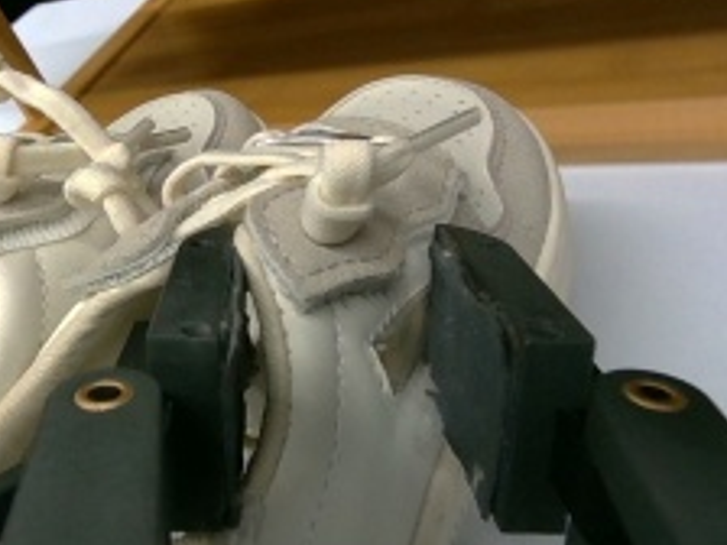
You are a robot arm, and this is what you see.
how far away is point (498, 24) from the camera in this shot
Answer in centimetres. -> Estimated at 30.2 cm.
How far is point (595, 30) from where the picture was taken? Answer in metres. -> Roughly 0.278 m from the viewpoint.
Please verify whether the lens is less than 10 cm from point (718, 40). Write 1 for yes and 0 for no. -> 0
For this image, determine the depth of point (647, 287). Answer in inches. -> Close to 7.7 in.
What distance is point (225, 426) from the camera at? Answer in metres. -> I'd estimate 0.071 m.
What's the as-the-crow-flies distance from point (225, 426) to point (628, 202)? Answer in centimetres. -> About 17.7 cm.
